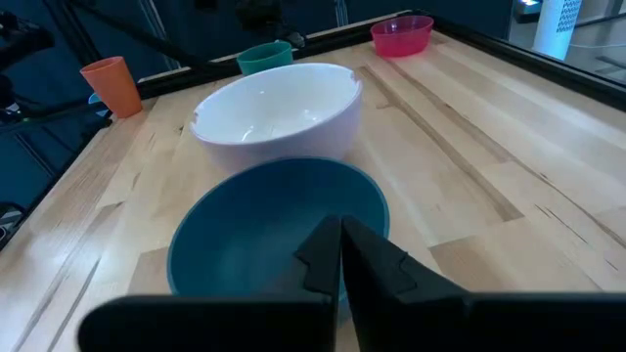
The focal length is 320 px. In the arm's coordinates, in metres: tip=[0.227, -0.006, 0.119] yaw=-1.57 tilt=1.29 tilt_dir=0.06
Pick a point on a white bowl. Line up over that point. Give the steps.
White bowl: pixel (284, 113)
Where the gripper would land: below the image
Offset right in the image ≈ -0.068 m
Offset up in the image ≈ 0.299 m
Image right, in the arm's axes = (cos(yaw), sin(yaw)) = (cos(-1.57), sin(-1.57)) = (0.001, -1.000)
Image up, in the arm's axes = (-sin(yaw), cos(yaw)) = (1.000, 0.001)
Move = offset right · image right + offset up · image up = -0.068 · (0.001, -1.000) + 0.299 · (1.000, 0.001) = (0.299, 0.068) m
New position = tip + move = (0.227, -0.006) + (0.299, 0.068) = (0.526, 0.062) m
Distance to move = √(0.299² + 0.068²) = 0.307 m
Already lined up (within 0.02 m)? 0.307 ≥ 0.02, so no
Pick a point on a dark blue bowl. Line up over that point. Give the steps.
Dark blue bowl: pixel (246, 225)
Where the gripper would land: below the image
Offset right in the image ≈ -0.091 m
Offset up in the image ≈ 0.117 m
Image right, in the arm's axes = (cos(yaw), sin(yaw)) = (cos(-1.57), sin(-1.57)) = (0.001, -1.000)
Image up, in the arm's axes = (-sin(yaw), cos(yaw)) = (1.000, 0.001)
Move = offset right · image right + offset up · image up = -0.091 · (0.001, -1.000) + 0.117 · (1.000, 0.001) = (0.117, 0.091) m
New position = tip + move = (0.227, -0.006) + (0.117, 0.091) = (0.344, 0.085) m
Distance to move = √(0.117² + 0.091²) = 0.148 m
Already lined up (within 0.02 m)? 0.148 ≥ 0.02, so no
